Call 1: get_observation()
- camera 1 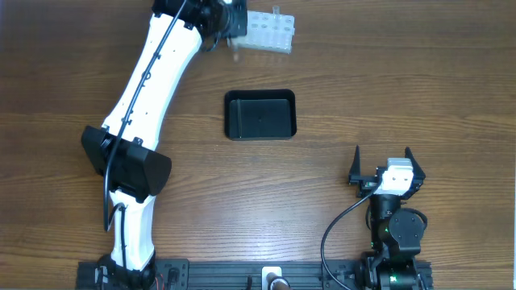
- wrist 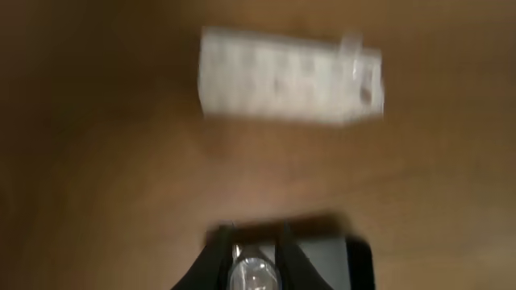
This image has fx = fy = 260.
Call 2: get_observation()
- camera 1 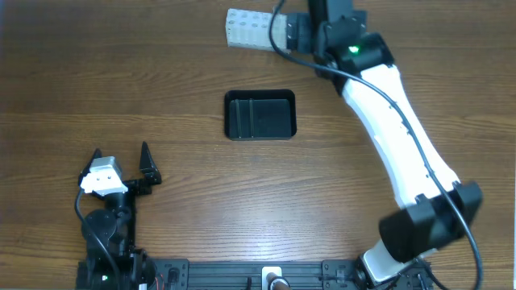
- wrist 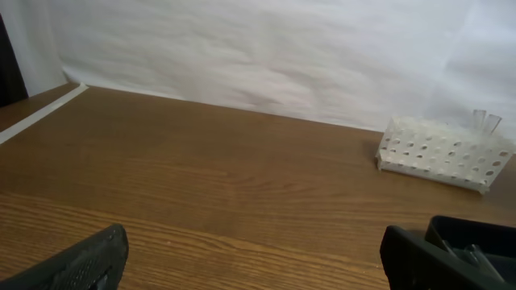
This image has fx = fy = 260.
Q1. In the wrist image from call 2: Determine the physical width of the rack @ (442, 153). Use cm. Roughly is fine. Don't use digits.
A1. Nine centimetres

